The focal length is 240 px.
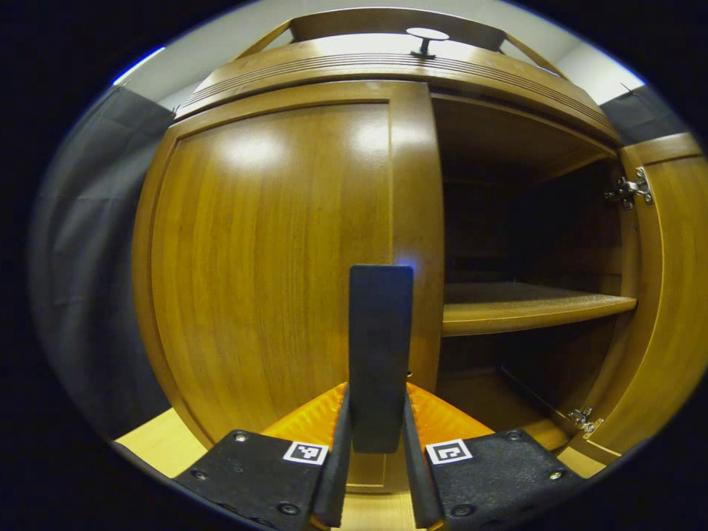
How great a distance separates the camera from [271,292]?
0.139 metres

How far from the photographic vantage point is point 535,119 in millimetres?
129

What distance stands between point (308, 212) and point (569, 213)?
1.226 feet

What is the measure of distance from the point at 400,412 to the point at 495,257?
45.4 centimetres

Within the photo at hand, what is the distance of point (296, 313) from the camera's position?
137mm

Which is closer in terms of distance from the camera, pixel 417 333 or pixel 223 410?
pixel 417 333

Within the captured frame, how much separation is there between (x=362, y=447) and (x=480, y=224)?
484 mm

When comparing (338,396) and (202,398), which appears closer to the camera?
(338,396)

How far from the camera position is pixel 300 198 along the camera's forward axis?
0.137 meters

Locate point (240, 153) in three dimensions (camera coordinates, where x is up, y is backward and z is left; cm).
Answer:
(9.2, -14.1, 8.5)

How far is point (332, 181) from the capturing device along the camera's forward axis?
0.135m

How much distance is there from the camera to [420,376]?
0.125m

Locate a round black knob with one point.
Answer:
[425,40]

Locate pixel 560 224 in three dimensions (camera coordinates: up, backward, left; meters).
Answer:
(0.079, -0.265, -0.329)

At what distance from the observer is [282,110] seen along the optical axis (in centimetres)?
13.8

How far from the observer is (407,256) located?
129 mm

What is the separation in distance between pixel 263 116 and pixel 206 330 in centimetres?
18.8
